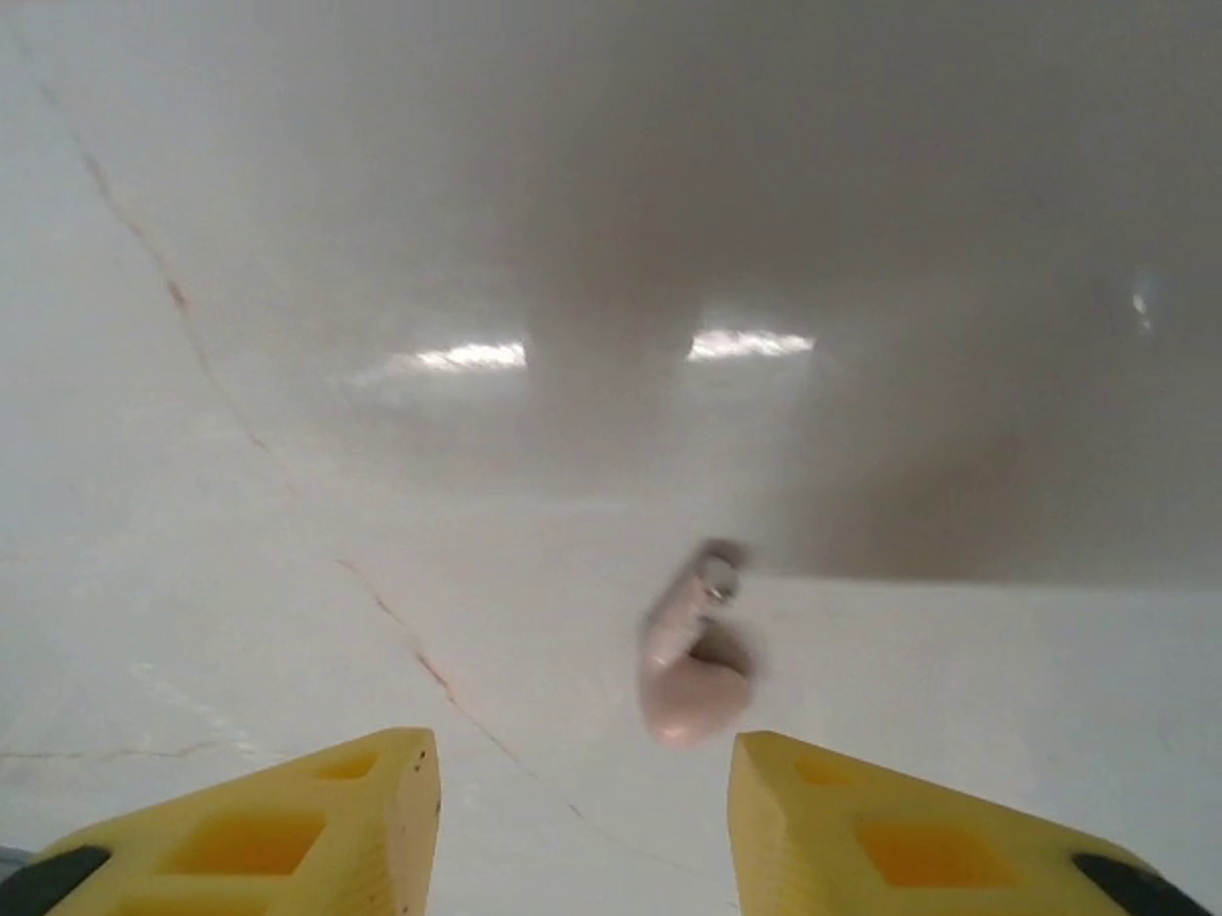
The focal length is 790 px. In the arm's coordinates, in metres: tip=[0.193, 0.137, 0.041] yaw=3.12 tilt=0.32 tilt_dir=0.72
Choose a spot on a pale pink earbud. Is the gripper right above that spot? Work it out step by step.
Pale pink earbud: at (691, 695)
Spot straight below the gripper: (631, 594)
Error right in the picture: about 0.010 m
Error up in the picture: about -0.018 m
Picture right, in the arm's axes = (cos(yaw), sin(yaw)) = (cos(3.12), sin(3.12)) = (-1.000, 0.022)
Picture up, in the arm's axes = (-sin(yaw), cos(yaw)) = (-0.022, -1.000)
Move = error right * picture right + error up * picture up = 0.010 * (-1.000, 0.022) + (-0.018) * (-0.022, -1.000) = (-0.010, 0.018) m
Goal = tip + move = (0.193, 0.137) + (-0.010, 0.018) = (0.183, 0.155) m
Length of the move = sqrt((-0.010)^2 + 0.018^2) = 0.021 m
Lined up (within 0.02 m)? 0.021 >= 0.02, so no
